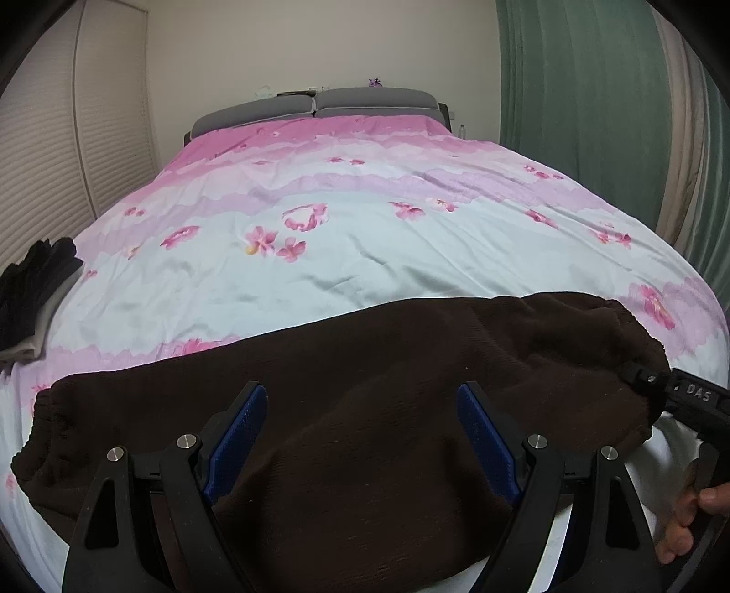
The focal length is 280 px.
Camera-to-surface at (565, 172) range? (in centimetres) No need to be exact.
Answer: Roughly 129 centimeters.
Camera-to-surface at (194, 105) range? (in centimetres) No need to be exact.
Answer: Roughly 147 centimeters.
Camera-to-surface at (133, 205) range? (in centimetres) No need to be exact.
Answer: Roughly 59 centimeters.
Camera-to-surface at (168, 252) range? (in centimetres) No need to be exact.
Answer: Roughly 32 centimeters.
